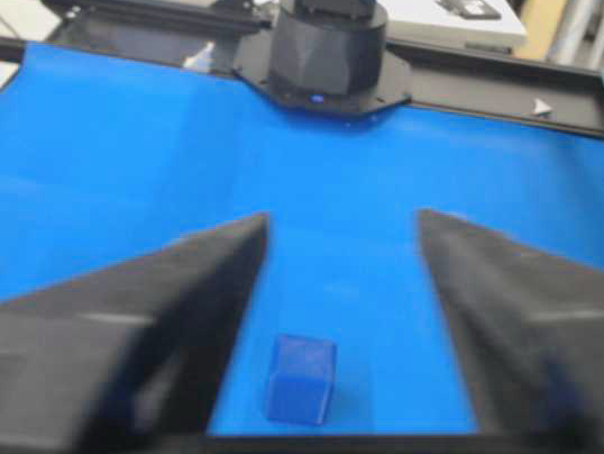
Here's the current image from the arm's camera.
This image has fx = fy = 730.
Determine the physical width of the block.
38 mm
